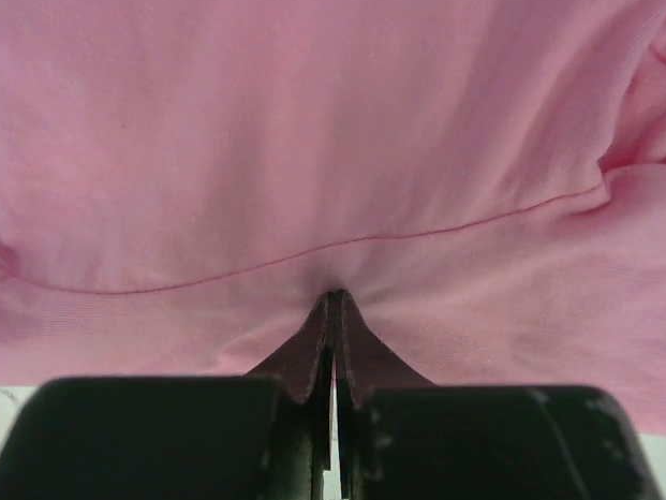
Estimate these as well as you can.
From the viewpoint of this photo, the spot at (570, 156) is 122 mm away.
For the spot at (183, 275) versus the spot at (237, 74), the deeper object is the spot at (183, 275).
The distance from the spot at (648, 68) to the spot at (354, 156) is 86 mm.
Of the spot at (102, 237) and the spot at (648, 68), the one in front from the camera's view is the spot at (648, 68).
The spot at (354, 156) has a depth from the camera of 131 mm.
